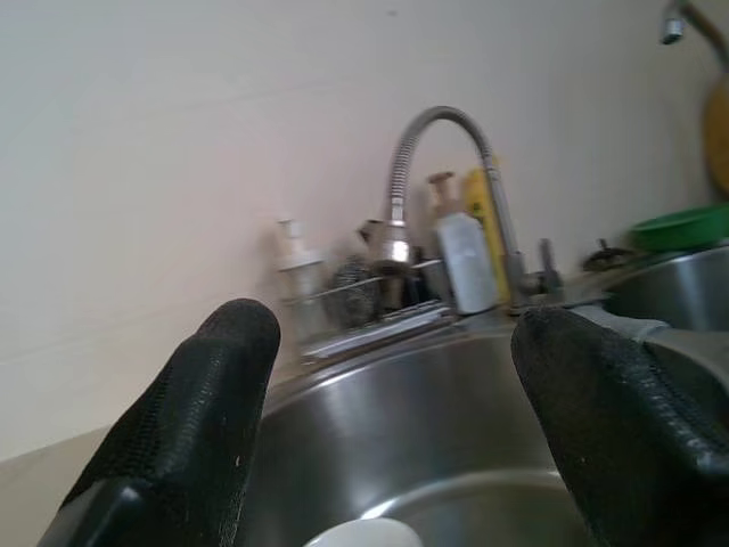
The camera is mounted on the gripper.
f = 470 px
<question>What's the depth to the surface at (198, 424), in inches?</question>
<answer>2.4</answer>
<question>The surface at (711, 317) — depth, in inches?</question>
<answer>23.8</answer>
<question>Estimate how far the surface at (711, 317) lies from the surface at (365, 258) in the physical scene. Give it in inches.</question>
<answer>18.2</answer>
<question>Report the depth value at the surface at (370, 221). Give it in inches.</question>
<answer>23.0</answer>
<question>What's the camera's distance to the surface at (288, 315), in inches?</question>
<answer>22.9</answer>
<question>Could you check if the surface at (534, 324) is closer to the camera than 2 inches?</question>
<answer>No.</answer>
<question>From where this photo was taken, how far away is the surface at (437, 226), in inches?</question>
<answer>24.0</answer>
